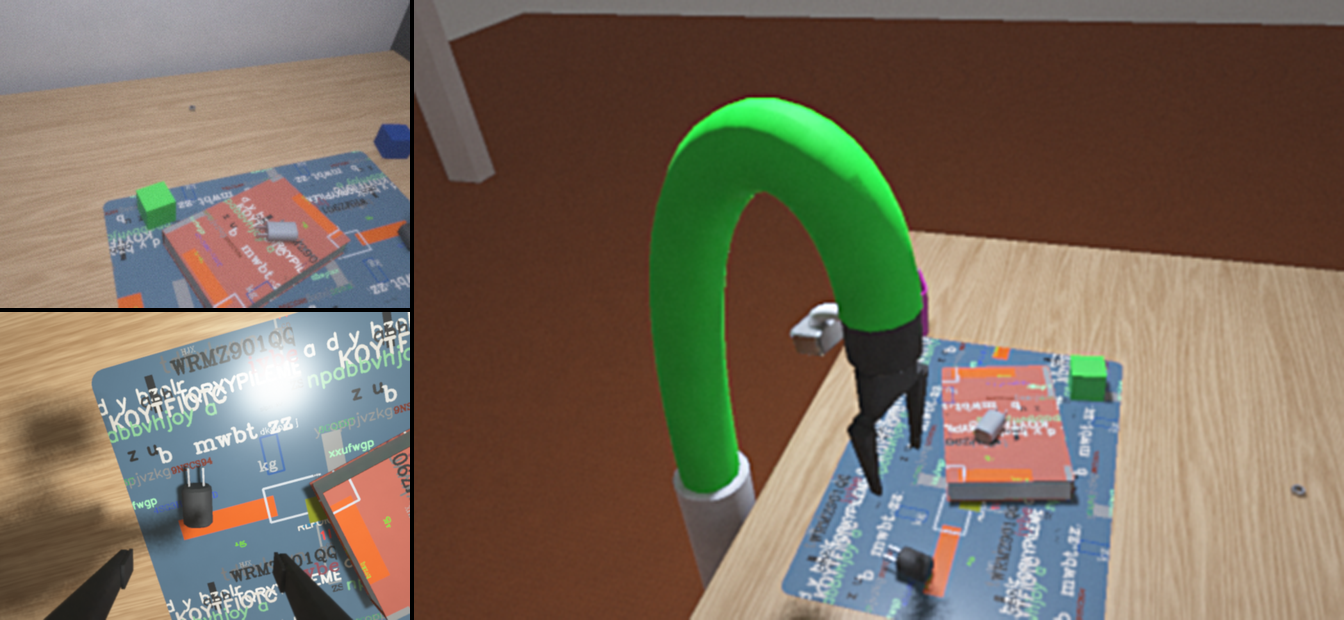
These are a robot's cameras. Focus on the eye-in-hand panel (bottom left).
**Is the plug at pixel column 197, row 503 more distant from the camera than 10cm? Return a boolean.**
True

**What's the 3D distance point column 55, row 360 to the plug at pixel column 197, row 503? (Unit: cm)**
Roughly 17.0cm.

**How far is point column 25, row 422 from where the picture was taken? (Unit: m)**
Roughly 0.262m.

